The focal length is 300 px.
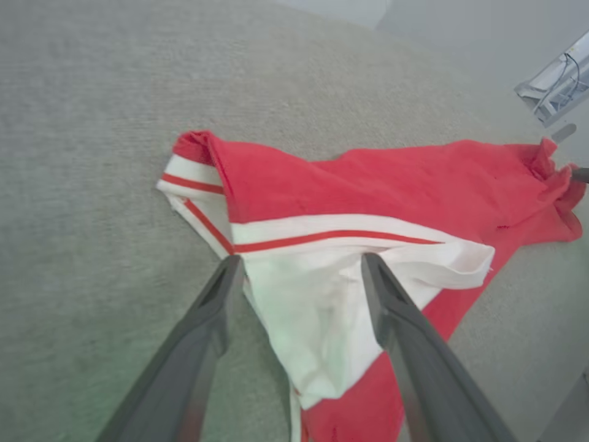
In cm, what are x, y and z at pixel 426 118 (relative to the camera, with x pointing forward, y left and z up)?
(29.6, -13.4, 10.5)

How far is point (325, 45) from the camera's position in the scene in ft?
0.956

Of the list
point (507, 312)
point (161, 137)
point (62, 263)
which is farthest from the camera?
point (507, 312)

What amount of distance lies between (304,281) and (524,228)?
0.795ft

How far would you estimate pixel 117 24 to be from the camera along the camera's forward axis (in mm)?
201

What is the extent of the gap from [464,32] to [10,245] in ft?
3.529

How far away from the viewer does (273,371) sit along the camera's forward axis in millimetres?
141

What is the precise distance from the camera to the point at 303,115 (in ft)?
0.730

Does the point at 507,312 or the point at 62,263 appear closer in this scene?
the point at 62,263

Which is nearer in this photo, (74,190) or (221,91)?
(74,190)

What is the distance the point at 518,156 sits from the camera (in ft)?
1.059

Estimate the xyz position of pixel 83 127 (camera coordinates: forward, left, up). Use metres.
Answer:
(0.156, 0.109, 0.048)

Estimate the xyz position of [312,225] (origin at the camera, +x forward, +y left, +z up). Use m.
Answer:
(0.150, -0.009, -0.002)

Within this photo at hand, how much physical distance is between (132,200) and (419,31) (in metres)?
0.898

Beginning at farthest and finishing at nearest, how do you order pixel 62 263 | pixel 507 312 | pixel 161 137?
pixel 507 312
pixel 161 137
pixel 62 263

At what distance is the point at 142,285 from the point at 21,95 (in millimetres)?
121

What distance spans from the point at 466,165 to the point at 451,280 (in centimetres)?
14.4

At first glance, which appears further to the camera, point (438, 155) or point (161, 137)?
point (438, 155)

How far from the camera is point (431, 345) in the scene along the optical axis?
0.068 m

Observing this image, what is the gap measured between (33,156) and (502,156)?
0.377 metres

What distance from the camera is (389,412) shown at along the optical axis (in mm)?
142

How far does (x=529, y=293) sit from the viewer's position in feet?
0.838

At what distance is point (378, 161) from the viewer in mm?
214
